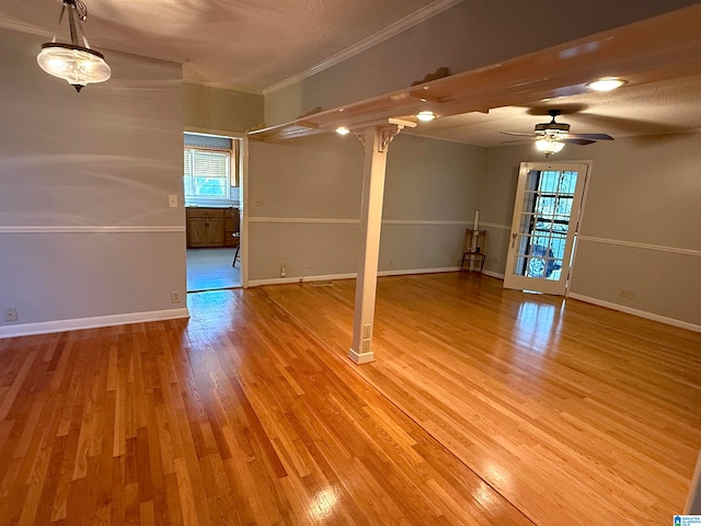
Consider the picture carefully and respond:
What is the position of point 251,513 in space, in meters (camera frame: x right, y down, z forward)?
(-0.46, 1.15, 1.71)

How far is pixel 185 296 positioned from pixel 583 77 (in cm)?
388

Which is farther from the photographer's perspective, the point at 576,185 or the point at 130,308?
the point at 576,185

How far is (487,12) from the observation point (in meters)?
1.74

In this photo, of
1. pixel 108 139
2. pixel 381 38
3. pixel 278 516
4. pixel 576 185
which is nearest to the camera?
pixel 278 516

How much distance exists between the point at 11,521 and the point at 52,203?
2.63 meters

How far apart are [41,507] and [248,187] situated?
398 cm

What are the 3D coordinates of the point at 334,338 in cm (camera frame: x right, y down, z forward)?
(-16, 76, 373)

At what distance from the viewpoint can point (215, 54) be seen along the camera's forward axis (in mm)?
3299

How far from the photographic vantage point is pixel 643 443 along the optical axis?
2.39m

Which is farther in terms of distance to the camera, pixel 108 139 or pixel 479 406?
pixel 108 139

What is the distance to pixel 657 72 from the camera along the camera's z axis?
1452 millimetres

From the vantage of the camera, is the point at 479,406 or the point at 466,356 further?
the point at 466,356

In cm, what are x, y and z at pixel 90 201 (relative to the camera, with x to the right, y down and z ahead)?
(-239, -57, 340)

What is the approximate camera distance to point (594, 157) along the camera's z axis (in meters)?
5.40

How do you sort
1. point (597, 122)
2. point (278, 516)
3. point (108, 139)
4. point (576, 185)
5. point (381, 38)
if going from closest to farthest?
point (278, 516) < point (381, 38) < point (108, 139) < point (597, 122) < point (576, 185)

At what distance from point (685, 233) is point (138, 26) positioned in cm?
623

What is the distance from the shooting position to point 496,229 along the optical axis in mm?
6945

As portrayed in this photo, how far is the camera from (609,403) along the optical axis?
9.30 ft

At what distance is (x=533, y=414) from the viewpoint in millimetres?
2627

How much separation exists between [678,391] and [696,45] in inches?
117

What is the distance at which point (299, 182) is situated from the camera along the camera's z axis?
543 cm

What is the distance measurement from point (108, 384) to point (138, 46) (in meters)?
2.79
